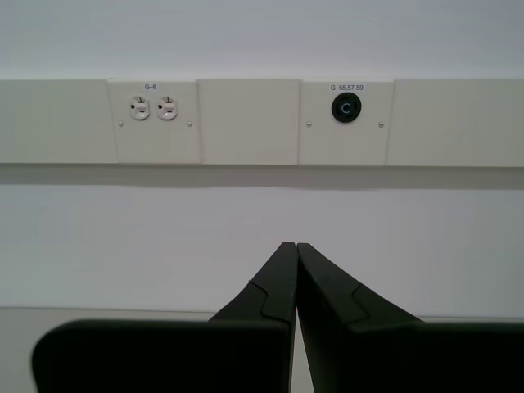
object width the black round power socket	40 mm
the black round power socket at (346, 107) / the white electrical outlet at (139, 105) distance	283 mm
